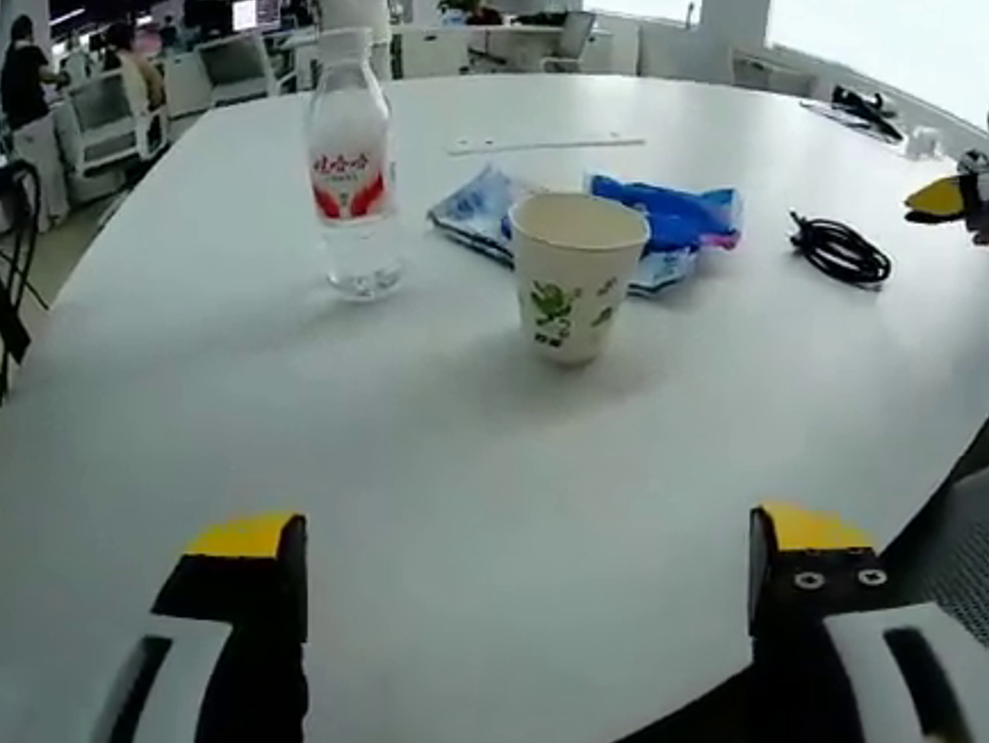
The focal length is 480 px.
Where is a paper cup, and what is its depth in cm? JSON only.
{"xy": [561, 265], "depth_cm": 23.2}
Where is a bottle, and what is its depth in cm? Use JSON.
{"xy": [347, 121], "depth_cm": 24.4}
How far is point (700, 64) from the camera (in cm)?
167.0
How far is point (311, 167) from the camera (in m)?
0.258
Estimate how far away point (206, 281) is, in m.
0.324
